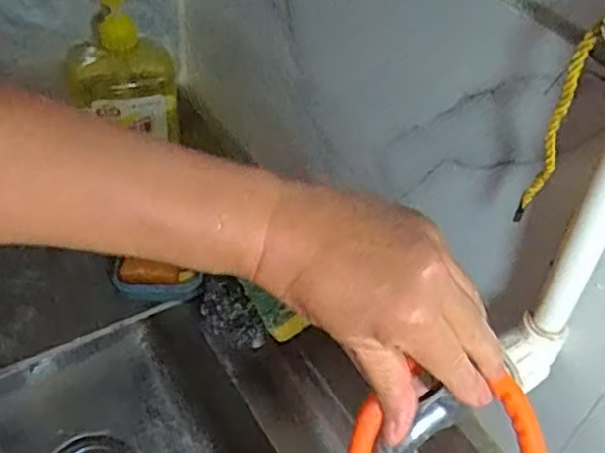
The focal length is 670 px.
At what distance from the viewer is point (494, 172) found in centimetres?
43.1

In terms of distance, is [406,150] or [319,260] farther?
[406,150]

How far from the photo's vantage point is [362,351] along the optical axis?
1.084 feet

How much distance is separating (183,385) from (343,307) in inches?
22.34

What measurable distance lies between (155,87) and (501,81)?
1.383ft

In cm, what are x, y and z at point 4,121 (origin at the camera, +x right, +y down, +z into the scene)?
(-11.9, -4.2, 26.8)

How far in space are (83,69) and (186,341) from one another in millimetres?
332

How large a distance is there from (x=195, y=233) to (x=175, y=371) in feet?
1.86

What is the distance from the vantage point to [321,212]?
0.32 metres

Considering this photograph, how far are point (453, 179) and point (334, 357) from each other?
25.4cm

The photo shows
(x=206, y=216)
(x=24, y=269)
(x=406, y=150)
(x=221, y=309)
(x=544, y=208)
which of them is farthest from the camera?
(x=24, y=269)

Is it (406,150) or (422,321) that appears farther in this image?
(406,150)

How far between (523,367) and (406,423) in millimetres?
109

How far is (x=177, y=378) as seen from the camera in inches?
32.73

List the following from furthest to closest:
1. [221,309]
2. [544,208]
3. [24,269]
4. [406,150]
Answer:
[24,269]
[221,309]
[406,150]
[544,208]

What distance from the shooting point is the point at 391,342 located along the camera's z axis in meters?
0.31

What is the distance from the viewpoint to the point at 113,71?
29.05 inches

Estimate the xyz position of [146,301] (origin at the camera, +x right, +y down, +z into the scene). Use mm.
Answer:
(-165, 79, 708)

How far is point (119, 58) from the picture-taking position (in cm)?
72.0

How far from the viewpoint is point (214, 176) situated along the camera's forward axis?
0.31m

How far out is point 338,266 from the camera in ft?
1.03

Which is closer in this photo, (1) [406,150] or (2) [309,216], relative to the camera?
(2) [309,216]

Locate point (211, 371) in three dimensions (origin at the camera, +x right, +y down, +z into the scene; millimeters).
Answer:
(-112, 178, 829)
